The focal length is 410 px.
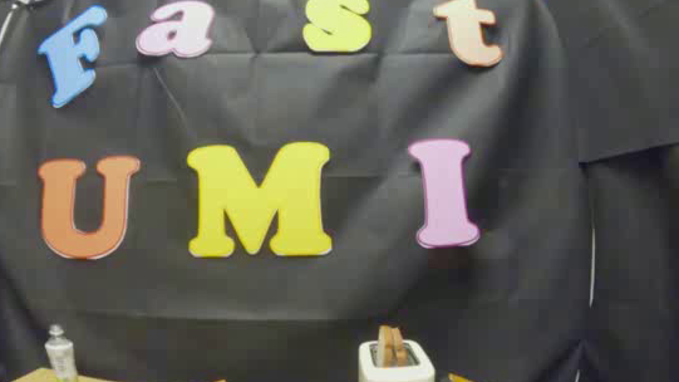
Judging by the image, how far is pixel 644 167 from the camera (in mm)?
764

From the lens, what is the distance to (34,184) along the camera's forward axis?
89.6 cm

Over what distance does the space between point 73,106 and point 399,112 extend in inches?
36.36

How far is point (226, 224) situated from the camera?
3.102 feet

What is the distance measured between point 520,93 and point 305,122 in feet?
2.026

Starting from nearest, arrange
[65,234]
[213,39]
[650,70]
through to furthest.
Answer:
1. [650,70]
2. [65,234]
3. [213,39]

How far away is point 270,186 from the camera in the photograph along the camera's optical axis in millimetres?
973

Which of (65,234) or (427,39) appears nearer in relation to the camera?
(65,234)

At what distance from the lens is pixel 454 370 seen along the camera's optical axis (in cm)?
92.0

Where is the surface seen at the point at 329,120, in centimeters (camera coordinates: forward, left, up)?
(102.6, 2.5, 20.9)

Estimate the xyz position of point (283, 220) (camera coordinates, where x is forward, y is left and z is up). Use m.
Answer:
(0.960, 0.135, -0.080)

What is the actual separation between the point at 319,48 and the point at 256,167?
1.396ft

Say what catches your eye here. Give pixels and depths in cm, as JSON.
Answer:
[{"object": "green bottle", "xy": [65, 370], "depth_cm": 58.8}]

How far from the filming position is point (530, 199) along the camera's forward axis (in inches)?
39.87

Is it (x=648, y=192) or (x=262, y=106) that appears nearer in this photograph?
(x=648, y=192)

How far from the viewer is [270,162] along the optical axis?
98.4cm

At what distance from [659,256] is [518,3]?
98.9 cm

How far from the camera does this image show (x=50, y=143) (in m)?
0.928
